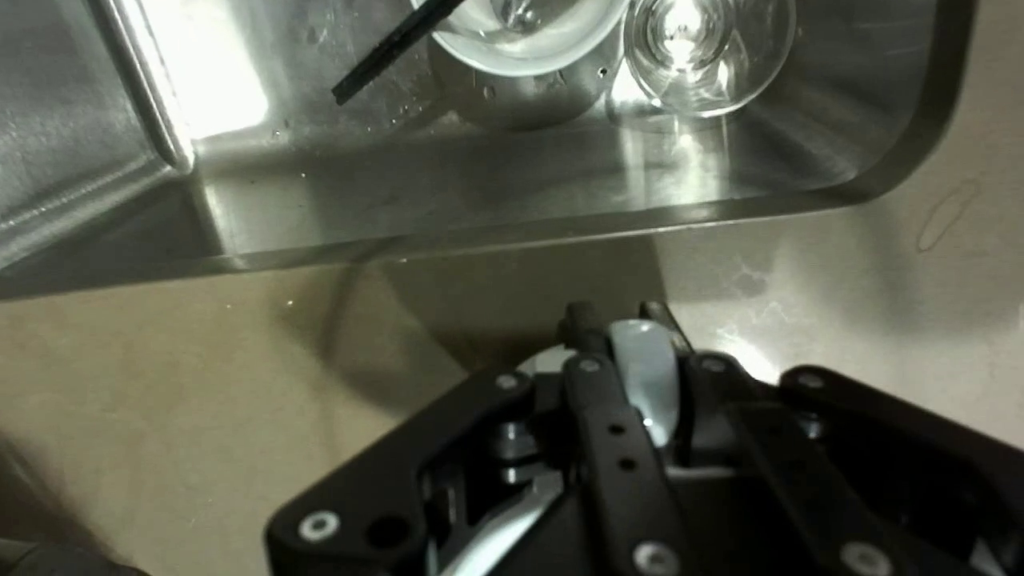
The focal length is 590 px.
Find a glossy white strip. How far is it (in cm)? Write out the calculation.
Location: (650, 385)
Edges: (637, 319), (665, 447)
Span in pixels = √((665 - 637)² + (447 - 319)²) = 131 px
Actual span ≈ 3.2 cm
Depth = focal length · actual span / span in pixels = 590 · 3.2 / 131 = 14.4 cm
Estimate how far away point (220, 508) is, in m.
0.280
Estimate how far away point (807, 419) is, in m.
0.115
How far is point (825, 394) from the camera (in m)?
0.115
